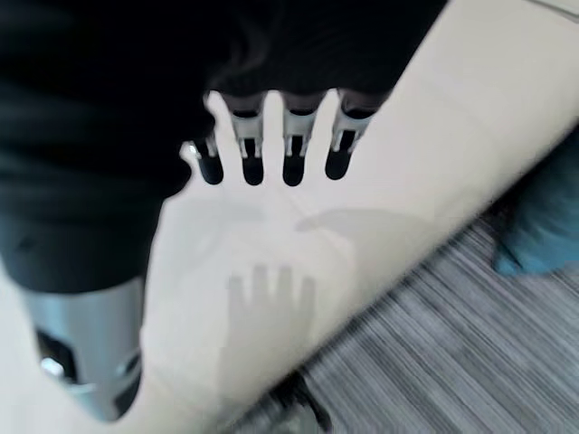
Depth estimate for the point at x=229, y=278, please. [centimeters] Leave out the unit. 31.1
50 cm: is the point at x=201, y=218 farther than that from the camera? no
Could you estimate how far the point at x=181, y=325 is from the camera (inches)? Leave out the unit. 12.1
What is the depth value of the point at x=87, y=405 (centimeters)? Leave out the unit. 9.6
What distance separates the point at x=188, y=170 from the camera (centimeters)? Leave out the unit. 6.6
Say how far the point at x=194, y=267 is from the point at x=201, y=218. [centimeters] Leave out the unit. 5.5
